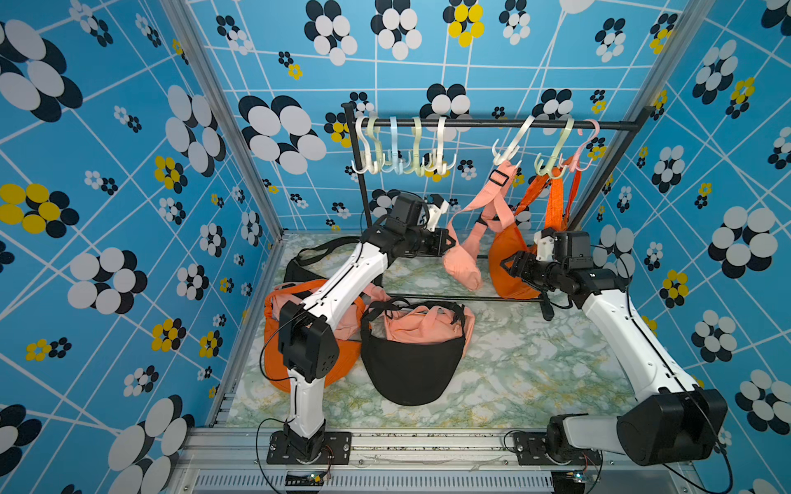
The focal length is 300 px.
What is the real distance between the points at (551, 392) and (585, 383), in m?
0.11
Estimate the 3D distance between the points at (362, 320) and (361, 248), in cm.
34.2
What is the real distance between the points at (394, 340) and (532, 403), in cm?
41.4
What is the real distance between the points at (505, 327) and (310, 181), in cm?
83.5
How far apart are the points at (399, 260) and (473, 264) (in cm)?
36.2
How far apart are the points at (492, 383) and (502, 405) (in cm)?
6.1
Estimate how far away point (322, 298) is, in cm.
51.5
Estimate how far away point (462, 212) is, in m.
0.73
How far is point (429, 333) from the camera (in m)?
0.91
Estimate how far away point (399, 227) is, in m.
0.64
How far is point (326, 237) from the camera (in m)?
1.21
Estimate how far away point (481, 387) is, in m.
0.85
